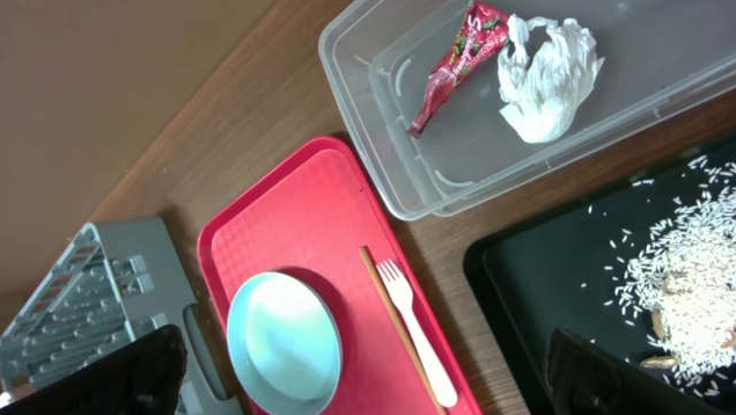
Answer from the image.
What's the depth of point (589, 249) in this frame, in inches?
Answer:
Roughly 12.6 inches
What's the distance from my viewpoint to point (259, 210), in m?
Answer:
Roughly 0.505 meters
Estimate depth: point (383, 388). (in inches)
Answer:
Roughly 16.6 inches
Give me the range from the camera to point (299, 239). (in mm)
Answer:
Roughly 474 millimeters
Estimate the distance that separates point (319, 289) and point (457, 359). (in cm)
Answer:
Roughly 17.8 centimeters
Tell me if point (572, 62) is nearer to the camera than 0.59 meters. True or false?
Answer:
True
